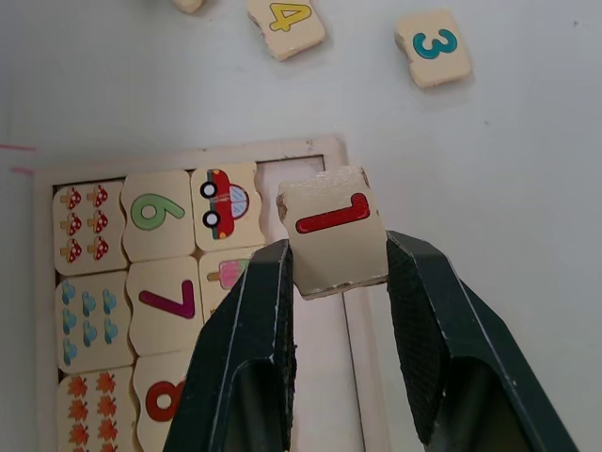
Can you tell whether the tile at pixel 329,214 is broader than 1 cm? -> Yep
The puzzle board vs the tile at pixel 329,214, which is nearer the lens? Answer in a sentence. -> Checking the puzzle board against the tile at pixel 329,214, the one with less depth is the tile.
